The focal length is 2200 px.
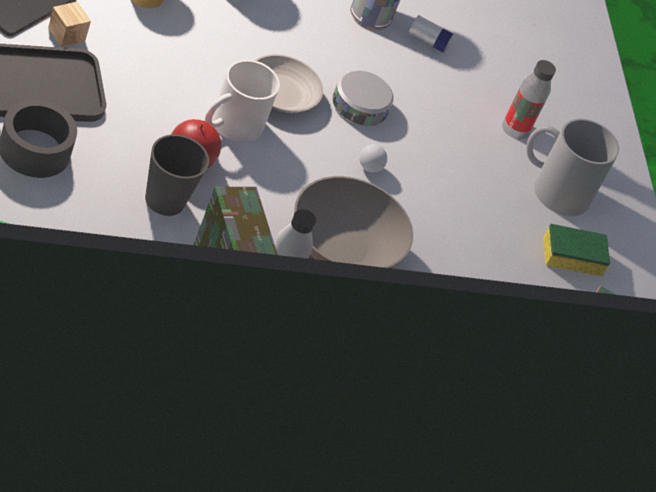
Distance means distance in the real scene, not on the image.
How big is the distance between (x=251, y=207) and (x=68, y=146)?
443 mm

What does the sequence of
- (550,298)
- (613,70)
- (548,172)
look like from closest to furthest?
(550,298), (548,172), (613,70)

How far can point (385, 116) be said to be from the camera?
317.9 centimetres

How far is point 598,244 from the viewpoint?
3.103 meters

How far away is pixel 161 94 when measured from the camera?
3.094 m

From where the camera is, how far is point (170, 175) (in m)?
2.874

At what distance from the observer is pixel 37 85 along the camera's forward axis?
3031mm

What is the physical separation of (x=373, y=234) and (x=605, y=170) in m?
0.354

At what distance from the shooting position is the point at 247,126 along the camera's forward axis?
305.3 centimetres

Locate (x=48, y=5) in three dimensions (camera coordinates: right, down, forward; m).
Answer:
(-0.398, -0.343, 3.135)

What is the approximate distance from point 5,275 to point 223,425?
357 millimetres

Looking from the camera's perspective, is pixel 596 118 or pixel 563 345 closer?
pixel 563 345

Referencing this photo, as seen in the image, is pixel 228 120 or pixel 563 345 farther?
pixel 228 120

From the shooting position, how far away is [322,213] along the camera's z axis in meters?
3.016

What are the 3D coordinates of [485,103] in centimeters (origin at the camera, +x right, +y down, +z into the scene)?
(23.4, -21.2, 327.7)

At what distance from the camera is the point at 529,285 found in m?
2.352

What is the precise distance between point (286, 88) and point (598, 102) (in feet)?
1.661

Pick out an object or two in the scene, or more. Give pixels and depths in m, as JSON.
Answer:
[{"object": "battery", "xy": [430, 34], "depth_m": 3.304}]
